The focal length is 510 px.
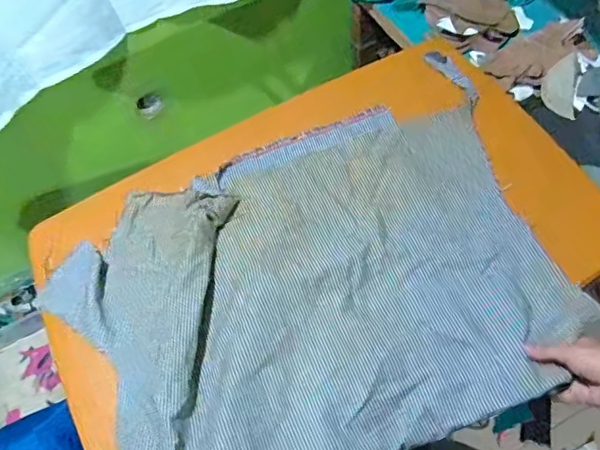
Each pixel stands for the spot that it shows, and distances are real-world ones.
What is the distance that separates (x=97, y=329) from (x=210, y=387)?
17.3 cm

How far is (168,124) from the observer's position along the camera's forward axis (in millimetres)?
1467

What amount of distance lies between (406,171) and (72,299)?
0.49 metres

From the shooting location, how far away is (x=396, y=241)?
0.67 meters

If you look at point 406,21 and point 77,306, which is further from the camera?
point 406,21

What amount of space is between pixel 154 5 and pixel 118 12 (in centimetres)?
7.4

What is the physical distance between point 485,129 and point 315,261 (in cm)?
34.3

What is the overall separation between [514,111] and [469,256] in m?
0.27

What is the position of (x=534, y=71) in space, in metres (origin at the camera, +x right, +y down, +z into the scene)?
(0.414, -0.269, 0.889)

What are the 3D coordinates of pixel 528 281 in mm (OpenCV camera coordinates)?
(279, 69, 600)

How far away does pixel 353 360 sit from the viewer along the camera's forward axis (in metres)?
0.62

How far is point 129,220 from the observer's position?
0.74 meters

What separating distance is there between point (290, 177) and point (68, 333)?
1.190 feet

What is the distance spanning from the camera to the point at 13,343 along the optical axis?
1433mm

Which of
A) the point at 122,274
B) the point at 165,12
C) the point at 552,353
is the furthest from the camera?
the point at 165,12

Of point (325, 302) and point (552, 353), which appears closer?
point (552, 353)

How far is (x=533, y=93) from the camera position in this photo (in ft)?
2.91

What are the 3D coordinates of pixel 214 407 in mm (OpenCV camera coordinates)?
(-98, 213, 583)

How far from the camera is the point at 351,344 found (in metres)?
0.63

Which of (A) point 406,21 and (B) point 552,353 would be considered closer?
(B) point 552,353

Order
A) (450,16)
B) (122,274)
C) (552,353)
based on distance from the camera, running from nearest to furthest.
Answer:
(552,353) → (122,274) → (450,16)

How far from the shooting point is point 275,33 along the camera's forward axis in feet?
4.58

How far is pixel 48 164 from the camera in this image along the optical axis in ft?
4.43
